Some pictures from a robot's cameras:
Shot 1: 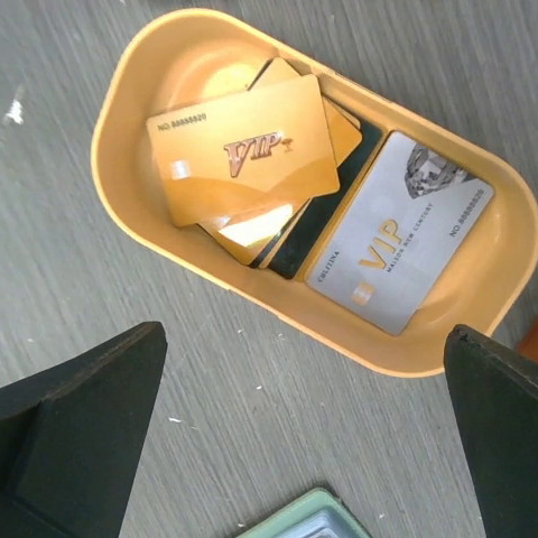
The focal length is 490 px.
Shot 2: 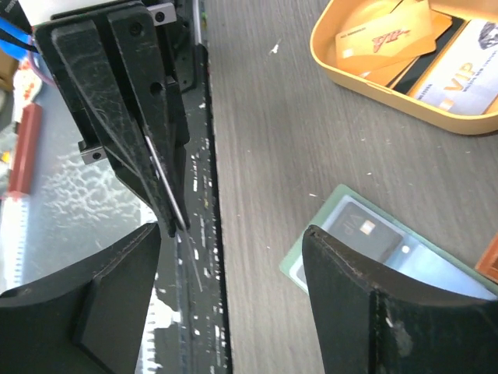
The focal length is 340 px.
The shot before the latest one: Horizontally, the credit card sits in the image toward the right.
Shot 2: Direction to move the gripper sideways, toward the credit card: right.
